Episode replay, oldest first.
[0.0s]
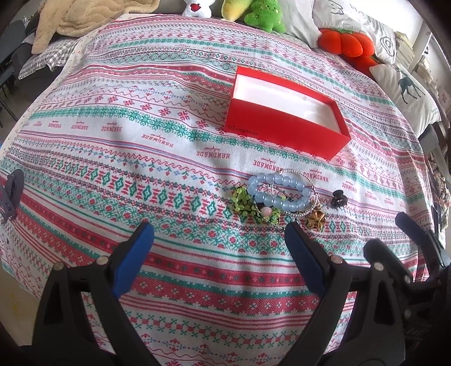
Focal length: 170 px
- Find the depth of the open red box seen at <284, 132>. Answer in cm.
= 21
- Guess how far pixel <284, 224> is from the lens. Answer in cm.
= 17
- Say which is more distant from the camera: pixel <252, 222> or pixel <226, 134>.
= pixel <226, 134>
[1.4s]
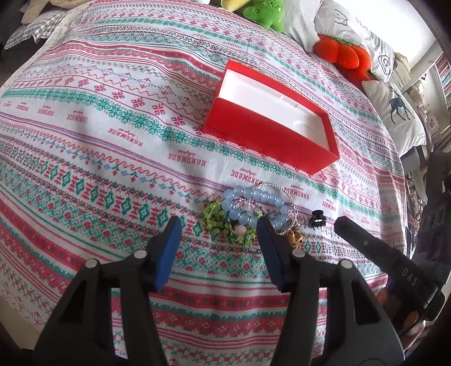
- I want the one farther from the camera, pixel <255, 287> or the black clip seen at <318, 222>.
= black clip seen at <318, 222>
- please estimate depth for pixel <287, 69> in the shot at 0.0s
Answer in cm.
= 33
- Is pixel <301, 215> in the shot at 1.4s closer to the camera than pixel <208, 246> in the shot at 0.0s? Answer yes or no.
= no
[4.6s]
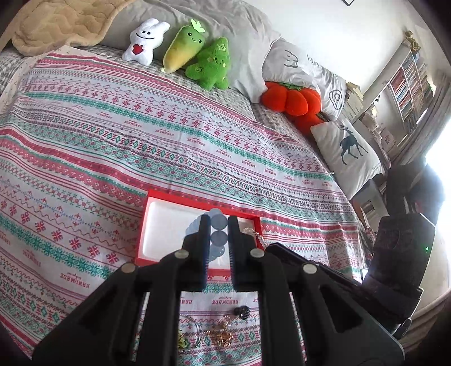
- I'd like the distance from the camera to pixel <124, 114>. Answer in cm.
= 31
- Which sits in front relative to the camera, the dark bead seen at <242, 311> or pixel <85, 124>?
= dark bead seen at <242, 311>
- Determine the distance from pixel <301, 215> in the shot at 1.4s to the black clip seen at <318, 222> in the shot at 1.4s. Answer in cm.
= 3
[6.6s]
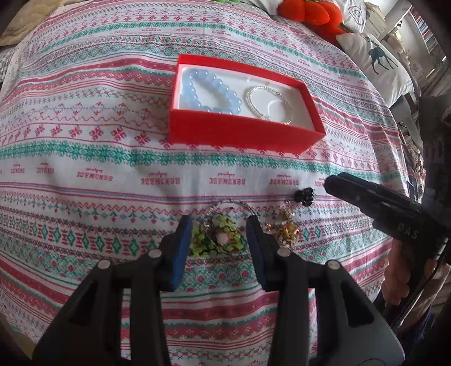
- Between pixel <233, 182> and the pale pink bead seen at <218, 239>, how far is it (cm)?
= 6
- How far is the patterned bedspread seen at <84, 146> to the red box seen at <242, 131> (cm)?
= 17
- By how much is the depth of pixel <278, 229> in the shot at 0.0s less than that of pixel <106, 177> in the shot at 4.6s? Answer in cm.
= 5
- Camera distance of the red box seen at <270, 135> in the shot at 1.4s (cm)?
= 18
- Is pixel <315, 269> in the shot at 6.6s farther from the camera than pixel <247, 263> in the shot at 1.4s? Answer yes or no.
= no
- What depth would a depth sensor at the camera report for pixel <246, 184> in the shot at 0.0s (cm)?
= 20
